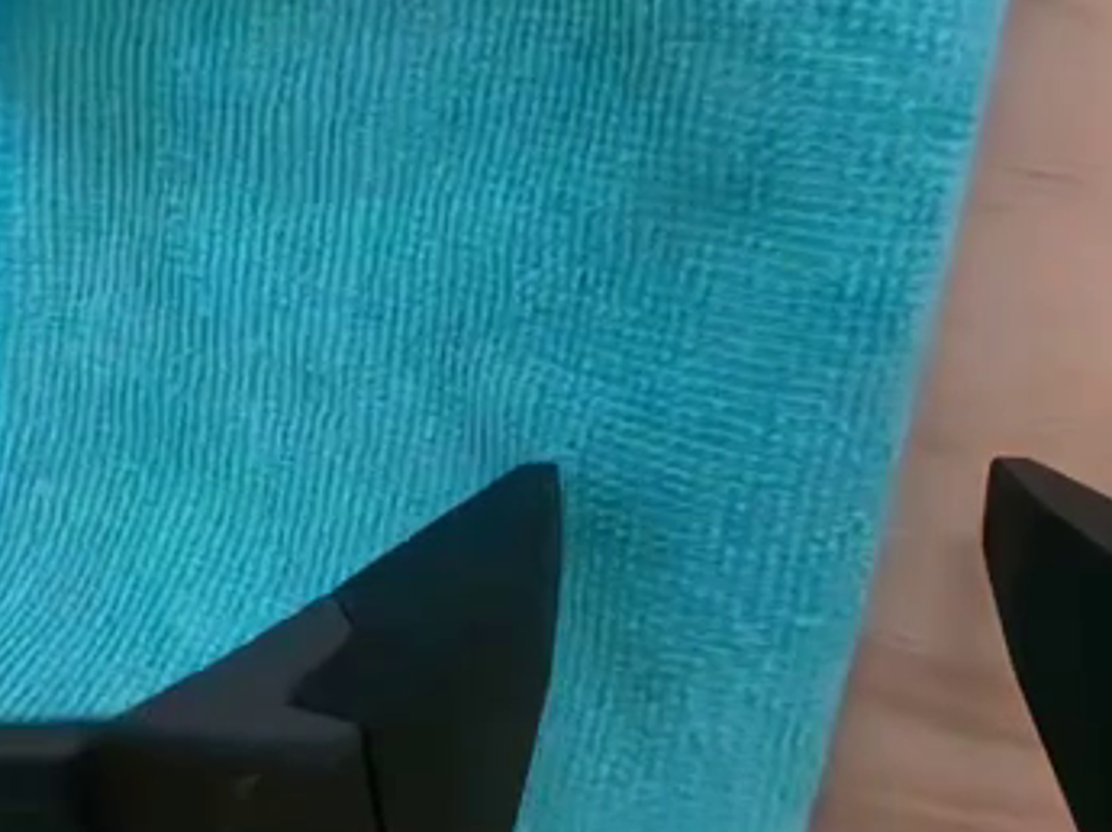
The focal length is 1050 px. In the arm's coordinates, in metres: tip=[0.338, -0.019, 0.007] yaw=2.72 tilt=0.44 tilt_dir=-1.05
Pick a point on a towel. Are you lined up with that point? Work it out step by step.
Towel: at (462, 62)
Spot straight below the gripper: (802, 490)
Offset right in the image ≈ -0.042 m
Offset up in the image ≈ 0.048 m
Image right, in the arm's axes = (cos(yaw), sin(yaw)) = (cos(2.72), sin(2.72)) = (-0.912, 0.409)
Image up, in the arm's axes = (-sin(yaw), cos(yaw)) = (-0.409, -0.912)
Move = offset right × image right + offset up × image up = -0.042 × (-0.912, 0.409) + 0.048 × (-0.409, -0.912) = (0.019, -0.061) m
Target = tip + move = (0.338, -0.019) + (0.019, -0.061) = (0.357, -0.080) m
Length of the move = √(0.019² + (-0.061)²) = 0.064 m
Lined up (within 0.02 m)? 0.064 ≥ 0.02, so no
